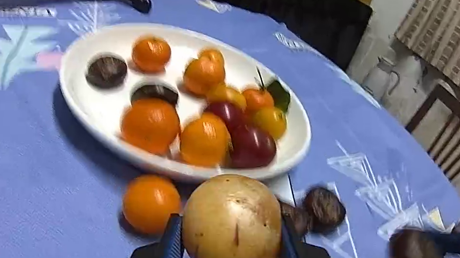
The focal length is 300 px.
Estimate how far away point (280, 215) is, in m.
0.119
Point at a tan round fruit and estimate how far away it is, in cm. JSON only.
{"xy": [232, 220], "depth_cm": 10.3}
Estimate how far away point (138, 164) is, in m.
0.198
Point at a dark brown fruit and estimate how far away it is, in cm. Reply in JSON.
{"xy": [106, 72], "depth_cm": 25.9}
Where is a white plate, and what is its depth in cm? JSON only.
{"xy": [100, 109], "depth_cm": 24.4}
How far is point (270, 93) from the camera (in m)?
0.319
